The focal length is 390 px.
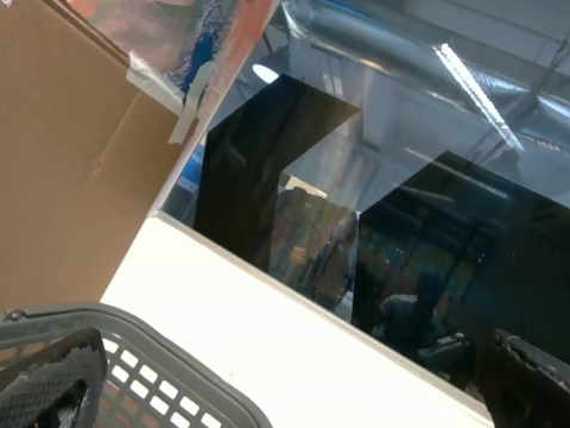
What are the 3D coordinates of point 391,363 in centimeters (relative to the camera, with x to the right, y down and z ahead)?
(21.2, 29.6, 76.1)

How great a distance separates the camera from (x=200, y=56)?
28.71 inches

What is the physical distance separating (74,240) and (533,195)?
2.918ft

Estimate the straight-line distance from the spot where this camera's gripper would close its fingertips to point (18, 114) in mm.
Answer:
530

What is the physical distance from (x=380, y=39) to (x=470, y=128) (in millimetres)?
295

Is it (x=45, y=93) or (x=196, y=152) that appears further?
(x=196, y=152)

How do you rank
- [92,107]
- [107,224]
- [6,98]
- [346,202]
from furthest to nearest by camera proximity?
1. [346,202]
2. [107,224]
3. [92,107]
4. [6,98]

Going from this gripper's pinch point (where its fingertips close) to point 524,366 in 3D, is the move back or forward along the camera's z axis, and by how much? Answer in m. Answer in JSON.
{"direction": "back", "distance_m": 0.018}

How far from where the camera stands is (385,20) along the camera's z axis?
3.006ft

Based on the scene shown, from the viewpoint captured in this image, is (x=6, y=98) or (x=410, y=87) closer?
(x=6, y=98)

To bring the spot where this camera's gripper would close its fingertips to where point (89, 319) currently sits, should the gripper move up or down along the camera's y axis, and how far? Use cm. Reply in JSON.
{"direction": "down", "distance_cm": 10.6}

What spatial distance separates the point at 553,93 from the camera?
2.761 feet

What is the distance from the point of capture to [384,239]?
808mm

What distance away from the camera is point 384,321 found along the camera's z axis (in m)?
0.785

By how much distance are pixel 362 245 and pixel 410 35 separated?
51.3 centimetres

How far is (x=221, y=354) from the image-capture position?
2.653 feet

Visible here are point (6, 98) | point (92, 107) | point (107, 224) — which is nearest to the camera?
point (6, 98)

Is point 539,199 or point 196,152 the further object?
point 196,152

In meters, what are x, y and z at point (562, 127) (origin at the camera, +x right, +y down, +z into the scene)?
(0.594, -0.184, 0.811)

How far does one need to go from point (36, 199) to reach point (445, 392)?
789mm

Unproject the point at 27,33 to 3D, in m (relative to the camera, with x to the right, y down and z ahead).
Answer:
(-0.295, -0.206, 0.441)

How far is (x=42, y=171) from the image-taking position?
1.807 ft

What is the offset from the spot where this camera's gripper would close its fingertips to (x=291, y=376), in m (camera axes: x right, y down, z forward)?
(0.013, 0.295, 0.685)

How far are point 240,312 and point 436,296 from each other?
407 mm

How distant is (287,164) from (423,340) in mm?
464

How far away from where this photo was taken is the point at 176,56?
2.213 feet

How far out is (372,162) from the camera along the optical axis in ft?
2.736
